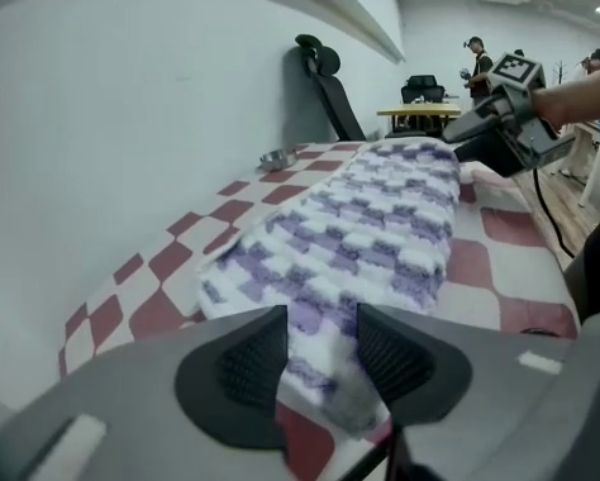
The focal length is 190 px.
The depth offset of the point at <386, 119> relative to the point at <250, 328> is 175.6 centimetres.
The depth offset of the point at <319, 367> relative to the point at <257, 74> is -36.9 centimetres.
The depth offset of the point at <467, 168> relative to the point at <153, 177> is -8.0 centimetres.
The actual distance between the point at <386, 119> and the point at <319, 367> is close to 250.7 centimetres.
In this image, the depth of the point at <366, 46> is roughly 109.6 centimetres.
